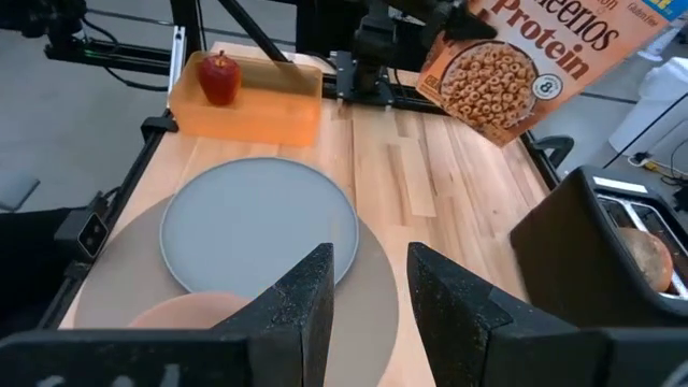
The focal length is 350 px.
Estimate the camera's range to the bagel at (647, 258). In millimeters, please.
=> 369 mm
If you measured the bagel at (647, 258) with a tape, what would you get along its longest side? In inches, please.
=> 2.7 in
